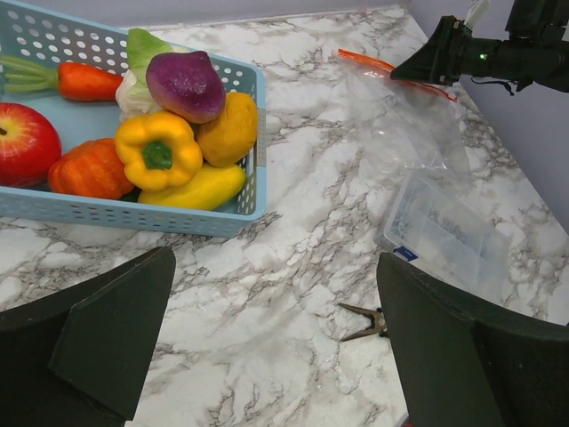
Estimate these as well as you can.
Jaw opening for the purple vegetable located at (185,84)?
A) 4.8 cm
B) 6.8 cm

B)

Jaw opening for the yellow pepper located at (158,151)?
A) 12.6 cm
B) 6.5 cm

B)

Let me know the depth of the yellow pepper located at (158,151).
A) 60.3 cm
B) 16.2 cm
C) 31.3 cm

C)

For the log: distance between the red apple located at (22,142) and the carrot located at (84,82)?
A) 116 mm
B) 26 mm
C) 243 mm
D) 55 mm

A)

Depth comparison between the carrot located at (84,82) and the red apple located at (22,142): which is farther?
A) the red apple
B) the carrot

B)

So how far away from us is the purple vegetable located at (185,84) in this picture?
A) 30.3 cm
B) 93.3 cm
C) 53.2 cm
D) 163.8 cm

A)

